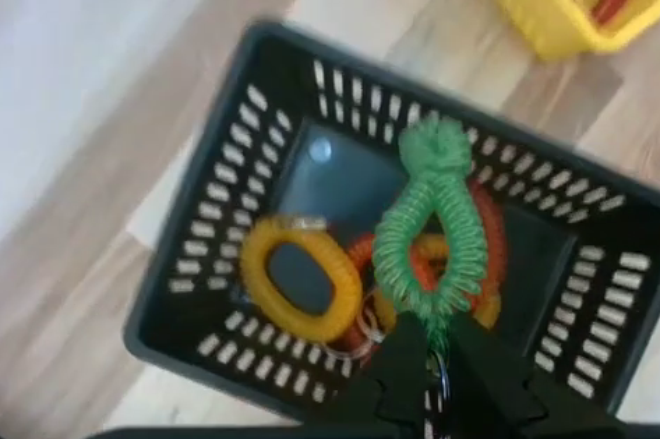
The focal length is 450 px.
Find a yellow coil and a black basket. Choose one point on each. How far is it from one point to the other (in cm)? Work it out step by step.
Yellow coil: at (317, 328), depth ≈ 18.0 cm
Black basket: at (314, 110), depth ≈ 17.8 cm
Gap across the image ≈ 8.6 cm
Depth gap = 18.0 − 17.8 = 0.2 cm
Total distance = √(gap across the image² + depth gap²) = √(8.6² + 0.2²) = 8.6 cm
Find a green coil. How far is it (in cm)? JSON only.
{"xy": [436, 145], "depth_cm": 13.5}
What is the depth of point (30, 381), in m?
0.195
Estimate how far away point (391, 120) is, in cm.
16.1
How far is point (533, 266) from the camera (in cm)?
19.8
